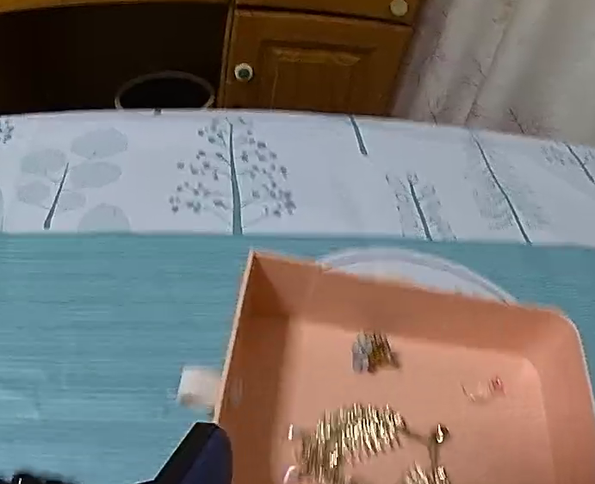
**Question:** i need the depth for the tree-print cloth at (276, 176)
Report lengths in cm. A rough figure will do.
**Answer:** 38 centimeters.

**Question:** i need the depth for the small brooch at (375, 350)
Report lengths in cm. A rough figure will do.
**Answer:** 27 centimeters.

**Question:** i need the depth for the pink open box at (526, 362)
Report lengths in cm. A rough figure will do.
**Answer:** 28 centimeters.

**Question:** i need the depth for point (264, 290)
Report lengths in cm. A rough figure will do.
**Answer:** 27 centimeters.

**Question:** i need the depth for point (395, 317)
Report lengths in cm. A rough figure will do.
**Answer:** 28 centimeters.

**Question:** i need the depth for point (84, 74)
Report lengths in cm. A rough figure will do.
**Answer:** 123 centimeters.

